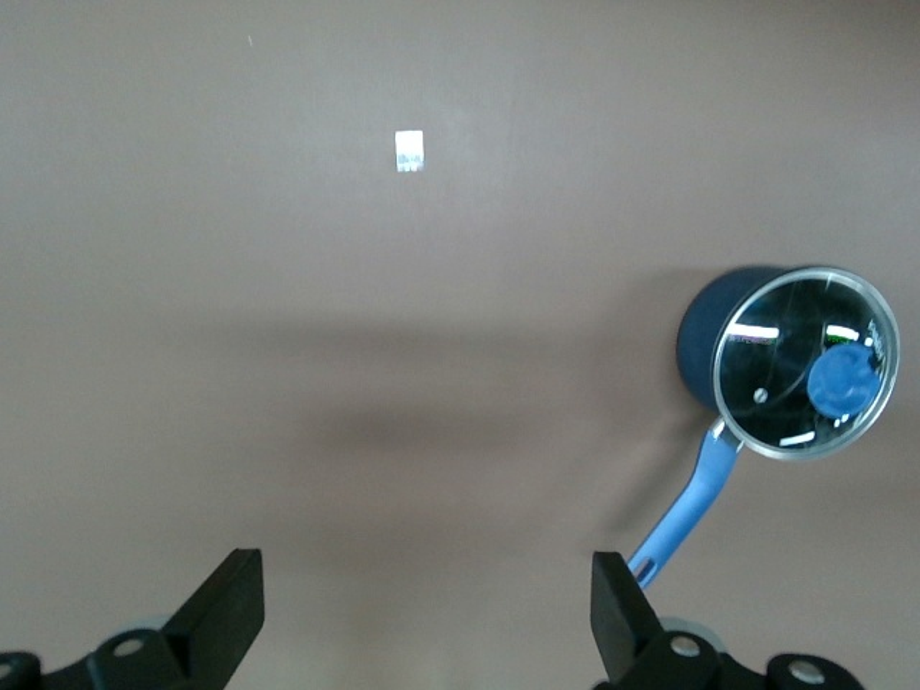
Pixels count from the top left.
(1) Is the small pale scrap at (410, 147) to the gripper's left or to its right?
[A] right [B] left
Solution: B
(2) The lid at (807, 355) — how much sideways and how much up or down to line up?
[A] 301 millimetres right, 31 millimetres up [B] 301 millimetres right, 31 millimetres down [C] 301 millimetres left, 31 millimetres up [D] 301 millimetres left, 31 millimetres down
Solution: A
(3) how far do the fingers have to go forward to get to the lid at (807, 355)
[A] 184 millimetres [B] 109 millimetres [C] 311 millimetres
Solution: C
(4) How much farther forward along the approach axis is the small pale scrap at (410, 147) than the fingertips?
[A] 812 millimetres [B] 1225 millimetres [C] 357 millimetres [D] 539 millimetres
Solution: C
